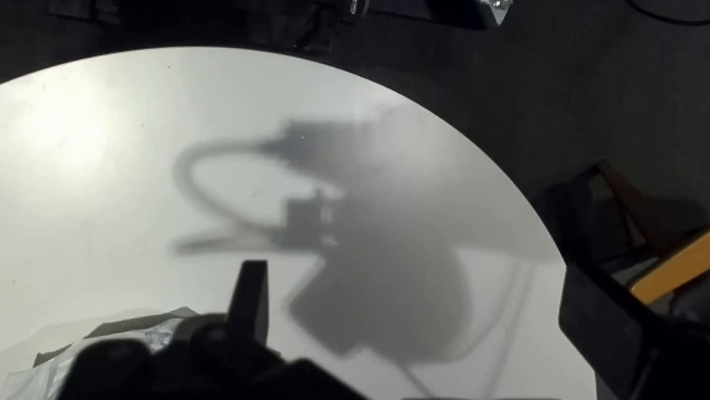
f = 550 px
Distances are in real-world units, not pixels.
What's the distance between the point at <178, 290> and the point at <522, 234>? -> 40.6cm
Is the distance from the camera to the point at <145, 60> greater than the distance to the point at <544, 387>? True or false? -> false
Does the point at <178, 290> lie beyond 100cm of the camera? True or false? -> false
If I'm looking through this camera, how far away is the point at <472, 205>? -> 65.6cm
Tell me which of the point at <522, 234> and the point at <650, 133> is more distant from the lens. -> the point at <650, 133>
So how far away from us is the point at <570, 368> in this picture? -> 72.6cm
